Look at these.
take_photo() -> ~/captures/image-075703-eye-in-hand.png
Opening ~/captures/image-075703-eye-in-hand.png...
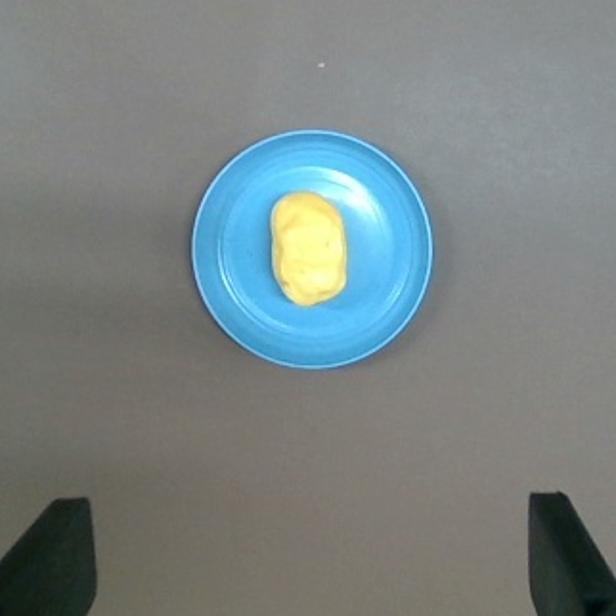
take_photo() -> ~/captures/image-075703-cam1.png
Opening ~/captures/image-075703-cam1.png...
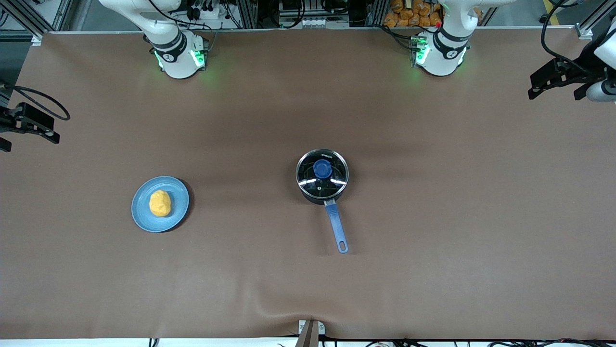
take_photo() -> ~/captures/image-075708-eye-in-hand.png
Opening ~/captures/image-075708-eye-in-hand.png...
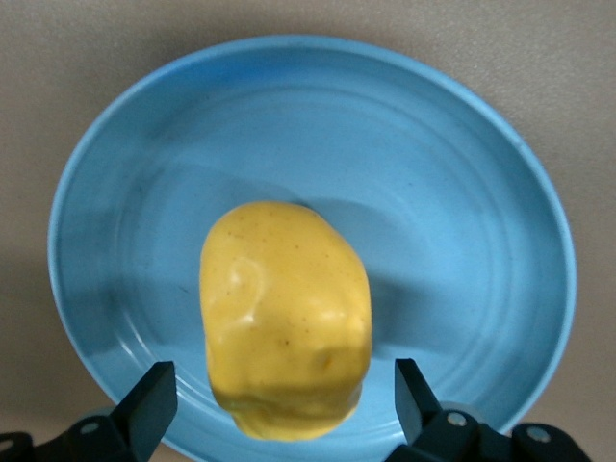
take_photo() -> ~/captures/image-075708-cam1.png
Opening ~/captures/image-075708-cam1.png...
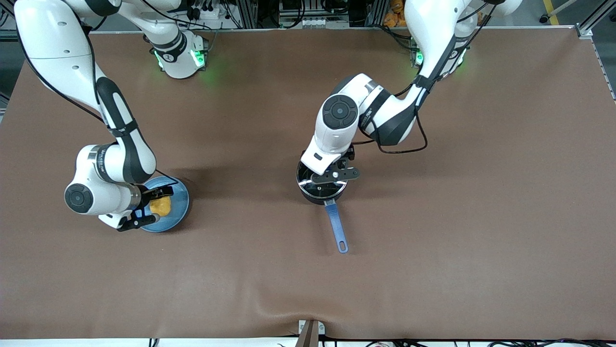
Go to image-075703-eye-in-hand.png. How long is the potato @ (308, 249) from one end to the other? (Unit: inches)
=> roughly 3.7 in
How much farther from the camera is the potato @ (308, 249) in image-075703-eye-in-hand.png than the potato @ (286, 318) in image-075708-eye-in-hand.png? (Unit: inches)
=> 18.3 in
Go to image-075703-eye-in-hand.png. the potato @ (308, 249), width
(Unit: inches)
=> roughly 2.3 in
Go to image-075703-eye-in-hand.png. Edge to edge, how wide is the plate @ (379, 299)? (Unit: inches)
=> roughly 7.9 in
